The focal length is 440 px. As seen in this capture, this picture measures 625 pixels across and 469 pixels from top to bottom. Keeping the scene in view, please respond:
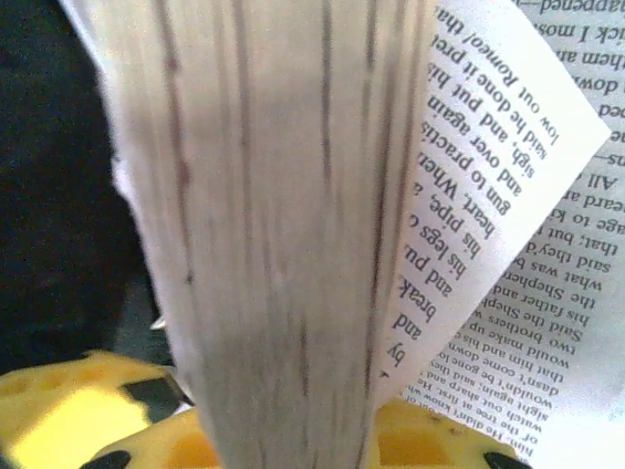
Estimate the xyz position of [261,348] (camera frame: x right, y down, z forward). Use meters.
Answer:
(-0.007, 0.015, 0.058)

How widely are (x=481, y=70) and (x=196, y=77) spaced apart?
0.071m

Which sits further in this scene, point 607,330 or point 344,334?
point 607,330

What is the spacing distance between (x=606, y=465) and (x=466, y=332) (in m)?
0.049

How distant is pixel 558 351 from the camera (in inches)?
4.72

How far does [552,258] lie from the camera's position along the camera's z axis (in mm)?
117

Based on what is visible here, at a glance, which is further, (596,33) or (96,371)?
(96,371)

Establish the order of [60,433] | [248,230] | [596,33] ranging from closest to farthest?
[248,230]
[596,33]
[60,433]

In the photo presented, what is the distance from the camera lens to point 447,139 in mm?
95

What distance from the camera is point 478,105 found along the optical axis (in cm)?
9.7

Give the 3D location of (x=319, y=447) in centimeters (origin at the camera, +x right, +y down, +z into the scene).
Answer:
(0.1, 3.1, 6.2)

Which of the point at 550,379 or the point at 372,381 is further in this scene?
the point at 550,379

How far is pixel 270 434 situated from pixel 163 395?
10.5 cm

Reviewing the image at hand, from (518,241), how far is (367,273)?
2.29 inches

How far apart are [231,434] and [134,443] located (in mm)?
18

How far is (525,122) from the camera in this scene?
0.099 metres

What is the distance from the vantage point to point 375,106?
0.187ft

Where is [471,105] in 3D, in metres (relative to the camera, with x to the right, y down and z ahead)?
(0.035, -0.028, 0.096)

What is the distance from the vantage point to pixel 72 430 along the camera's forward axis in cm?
14.2

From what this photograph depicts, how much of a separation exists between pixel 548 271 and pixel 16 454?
0.173 metres

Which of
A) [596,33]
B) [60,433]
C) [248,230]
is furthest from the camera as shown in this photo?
[60,433]

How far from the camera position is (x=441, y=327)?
0.099 m

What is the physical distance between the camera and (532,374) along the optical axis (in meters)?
0.125
